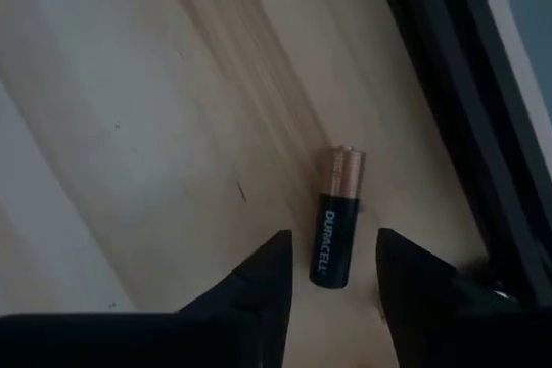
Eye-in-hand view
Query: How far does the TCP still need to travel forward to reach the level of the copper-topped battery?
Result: 1.2 cm or so.
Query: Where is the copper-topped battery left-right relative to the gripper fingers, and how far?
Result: Close to 0.6 cm to the right.
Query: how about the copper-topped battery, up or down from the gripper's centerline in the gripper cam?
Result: Up, as the camera sees it.
